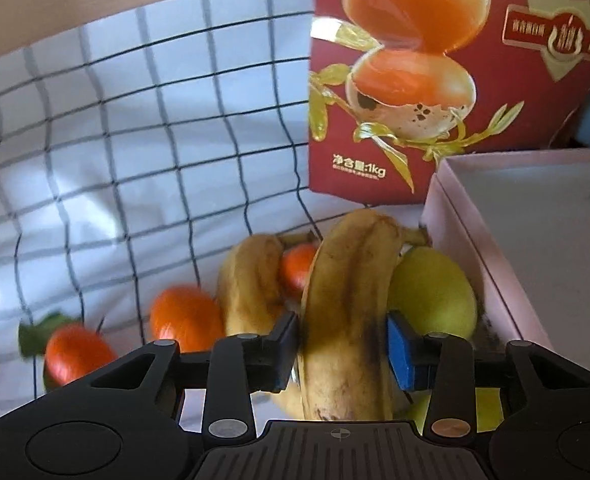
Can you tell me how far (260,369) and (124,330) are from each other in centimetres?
17.8

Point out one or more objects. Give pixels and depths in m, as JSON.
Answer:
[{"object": "empty pink box", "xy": [485, 257], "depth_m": 0.198}, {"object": "spotted yellow banana", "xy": [348, 278], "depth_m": 0.149}, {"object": "tall red snack bag", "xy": [449, 45], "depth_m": 0.194}]

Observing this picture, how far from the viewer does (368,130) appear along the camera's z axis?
0.822ft

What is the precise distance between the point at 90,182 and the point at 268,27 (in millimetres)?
172

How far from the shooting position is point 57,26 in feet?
0.66

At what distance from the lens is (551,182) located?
254 millimetres

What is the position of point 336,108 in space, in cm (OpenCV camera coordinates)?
(2.7, -9.0, 24.7)

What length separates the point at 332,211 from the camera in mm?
298

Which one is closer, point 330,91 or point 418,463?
point 418,463

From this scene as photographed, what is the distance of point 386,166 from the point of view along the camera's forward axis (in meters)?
0.27

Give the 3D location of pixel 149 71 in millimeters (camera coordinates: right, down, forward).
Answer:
(-113, -125, 251)

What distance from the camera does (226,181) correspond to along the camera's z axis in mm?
277

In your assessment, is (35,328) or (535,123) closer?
(35,328)

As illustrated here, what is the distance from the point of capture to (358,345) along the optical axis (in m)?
0.14

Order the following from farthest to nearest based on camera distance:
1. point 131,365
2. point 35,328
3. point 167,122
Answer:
1. point 167,122
2. point 35,328
3. point 131,365

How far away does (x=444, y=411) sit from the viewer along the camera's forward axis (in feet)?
0.21

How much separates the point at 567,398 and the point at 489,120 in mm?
224

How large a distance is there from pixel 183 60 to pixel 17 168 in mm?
147
